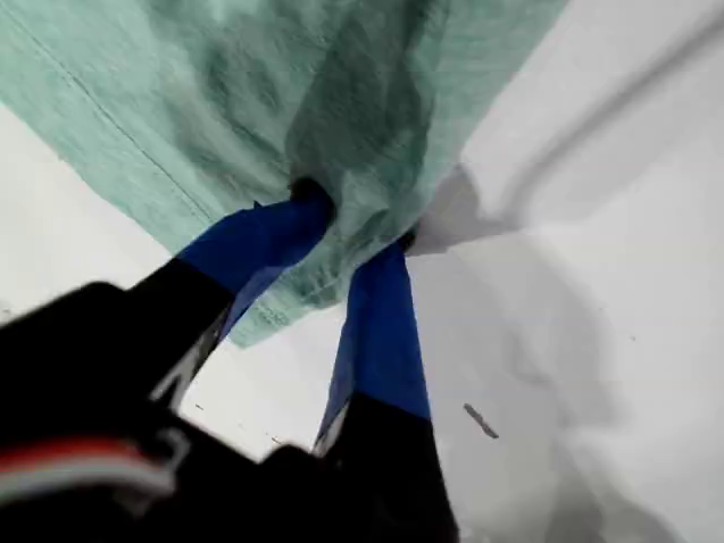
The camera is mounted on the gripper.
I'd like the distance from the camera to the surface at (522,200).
13.4cm
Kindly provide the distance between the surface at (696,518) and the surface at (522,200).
13.2cm
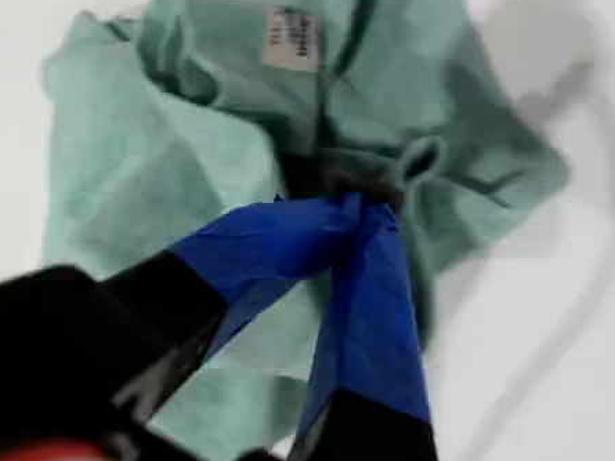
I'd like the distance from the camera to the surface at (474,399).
25.8cm
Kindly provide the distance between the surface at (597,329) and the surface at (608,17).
11.5cm
